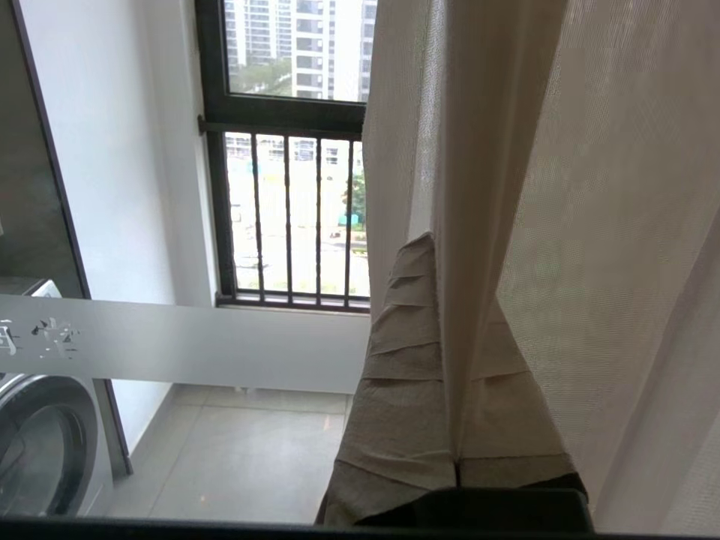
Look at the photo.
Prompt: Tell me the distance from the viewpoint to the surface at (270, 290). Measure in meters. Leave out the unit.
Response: 2.08

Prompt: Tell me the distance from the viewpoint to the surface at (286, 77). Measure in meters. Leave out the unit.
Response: 1.78

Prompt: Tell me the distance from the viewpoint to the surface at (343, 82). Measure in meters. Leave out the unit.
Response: 1.77

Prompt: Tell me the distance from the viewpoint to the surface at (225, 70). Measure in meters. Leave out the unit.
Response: 1.75

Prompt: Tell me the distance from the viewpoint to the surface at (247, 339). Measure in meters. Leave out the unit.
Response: 0.38

